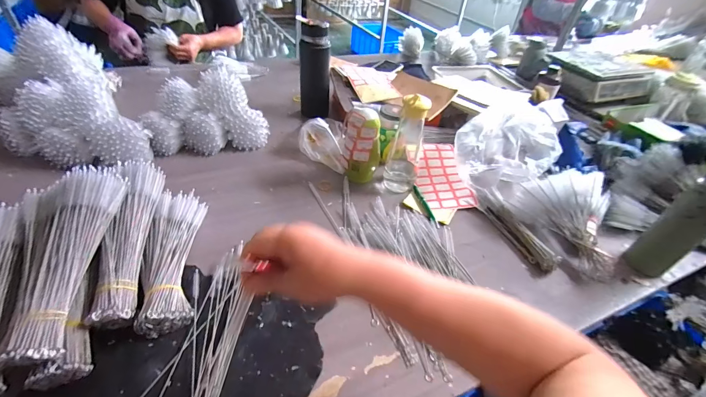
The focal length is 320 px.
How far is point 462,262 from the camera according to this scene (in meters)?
0.572

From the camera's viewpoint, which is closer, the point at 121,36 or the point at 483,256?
the point at 483,256

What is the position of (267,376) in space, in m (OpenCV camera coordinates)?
(-0.107, 0.223, 0.404)

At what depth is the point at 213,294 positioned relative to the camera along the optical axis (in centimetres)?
47.2

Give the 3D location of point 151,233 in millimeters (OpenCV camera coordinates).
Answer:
(-306, 53, 489)

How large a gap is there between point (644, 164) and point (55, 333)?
101.2 centimetres

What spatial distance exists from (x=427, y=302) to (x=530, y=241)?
410 millimetres

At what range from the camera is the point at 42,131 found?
63.4cm

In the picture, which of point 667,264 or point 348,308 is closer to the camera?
point 348,308

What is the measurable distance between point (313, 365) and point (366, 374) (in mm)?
69

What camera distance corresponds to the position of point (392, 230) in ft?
1.889

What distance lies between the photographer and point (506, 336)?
0.881 feet

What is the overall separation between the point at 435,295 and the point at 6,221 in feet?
1.780

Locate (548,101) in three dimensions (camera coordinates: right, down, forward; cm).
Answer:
(53.3, -26.4, 87.7)

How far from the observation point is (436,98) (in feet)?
2.762

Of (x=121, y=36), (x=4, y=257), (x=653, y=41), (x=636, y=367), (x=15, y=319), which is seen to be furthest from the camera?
(x=653, y=41)

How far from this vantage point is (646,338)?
0.604 meters

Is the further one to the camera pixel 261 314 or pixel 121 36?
pixel 121 36

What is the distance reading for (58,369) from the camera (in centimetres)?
36.1

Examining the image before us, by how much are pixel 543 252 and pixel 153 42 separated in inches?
53.54

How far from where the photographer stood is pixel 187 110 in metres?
0.706

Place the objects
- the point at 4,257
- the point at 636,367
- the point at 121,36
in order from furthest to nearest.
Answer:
the point at 121,36
the point at 636,367
the point at 4,257

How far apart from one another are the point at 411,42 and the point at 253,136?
3.013 ft
